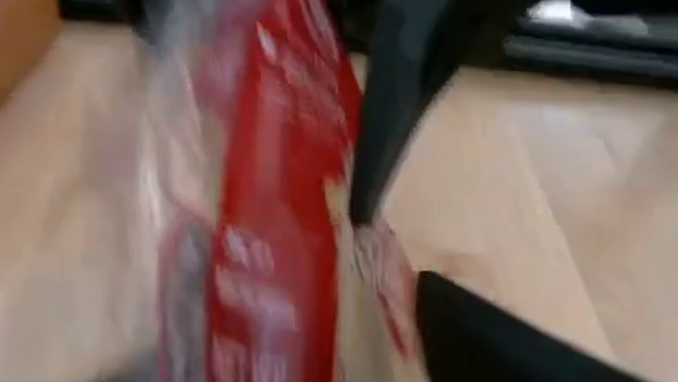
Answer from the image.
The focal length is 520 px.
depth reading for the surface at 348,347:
9.5 cm.
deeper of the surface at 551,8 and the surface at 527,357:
The surface at 551,8.
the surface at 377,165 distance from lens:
12.4 cm.
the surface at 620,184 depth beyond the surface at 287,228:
25.2 cm.
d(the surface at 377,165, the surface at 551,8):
45.1 cm.
